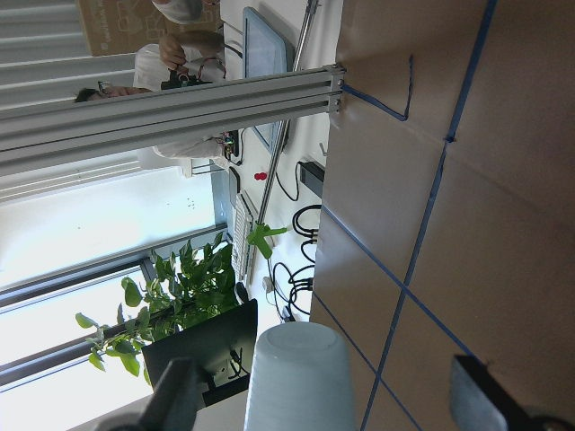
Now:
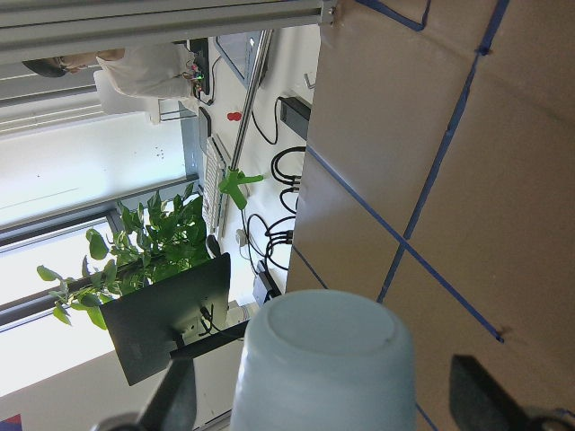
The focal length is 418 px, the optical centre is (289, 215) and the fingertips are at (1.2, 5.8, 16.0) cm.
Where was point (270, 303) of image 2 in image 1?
[270, 328]
